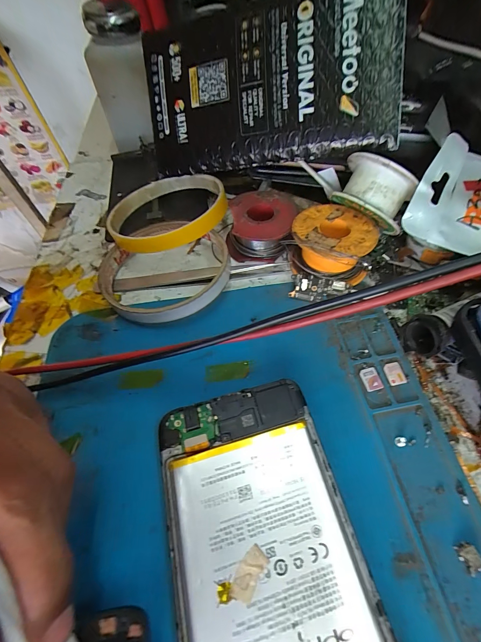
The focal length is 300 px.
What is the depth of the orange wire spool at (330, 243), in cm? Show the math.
Endpoints: (291, 233), (380, 233)
True size ≈ 5.9 cm
Size in the image = 380 − 291 = 89 px
Distance from the camera = focal length × true size / size in the image = 300 × 5.9 / 89 = 19.9 cm
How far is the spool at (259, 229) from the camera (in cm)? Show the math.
Endpoints: (271, 189), (271, 260)
True size ≈ 5.0 cm
Size in the image = 260 − 189 = 71 px
Distance from the camera = focal length × true size / size in the image = 300 × 5.0 / 71 = 21.1 cm
